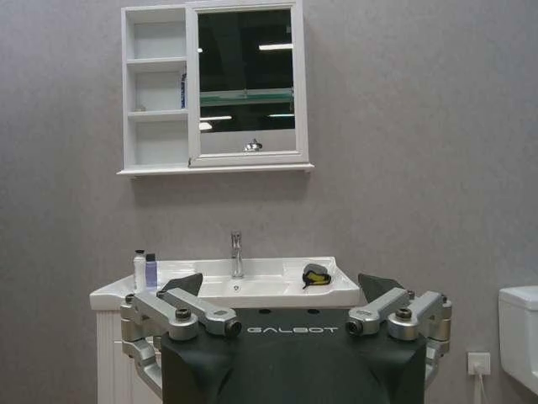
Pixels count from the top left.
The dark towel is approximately 0.09 m in width.
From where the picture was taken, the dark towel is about 1.19 m away.
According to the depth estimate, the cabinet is 1.42 m from the camera.
